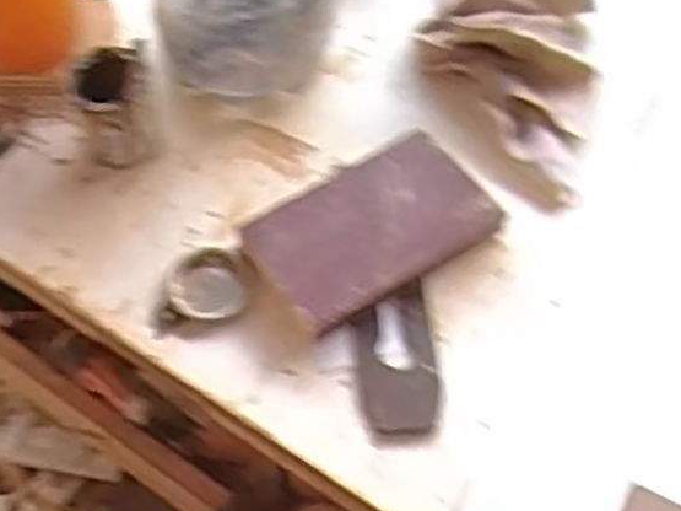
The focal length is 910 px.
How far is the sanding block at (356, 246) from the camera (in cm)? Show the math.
Edges: (268, 289), (470, 174)
Actual size: about 13.5 cm
Size in pixels = sqrt((470 - 268)^2 + (289 - 174)^2) = 232 px
Distance = focal length * actual size / size in pixels = 910 * 13.5 / 232 = 53.0 cm
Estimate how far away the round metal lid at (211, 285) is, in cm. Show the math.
Edges: (163, 292), (249, 292)
Actual size: about 5.0 cm
Size in pixels = 249 - 163 = 86 px
Distance = focal length * actual size / size in pixels = 910 * 5.0 / 86 = 52.9 cm
